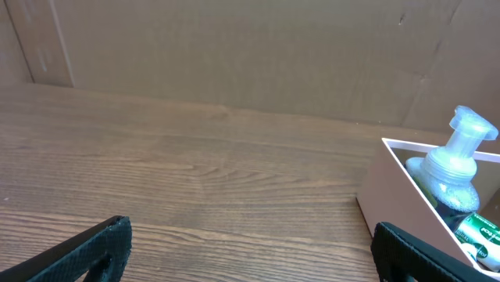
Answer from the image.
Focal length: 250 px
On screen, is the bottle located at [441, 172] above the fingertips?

Yes.

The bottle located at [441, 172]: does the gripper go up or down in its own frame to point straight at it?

It's down in the gripper's frame.

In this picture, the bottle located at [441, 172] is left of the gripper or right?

I'd say right.

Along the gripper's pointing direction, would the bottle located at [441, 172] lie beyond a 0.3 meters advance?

no

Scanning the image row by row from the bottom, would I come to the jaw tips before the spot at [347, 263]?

No.

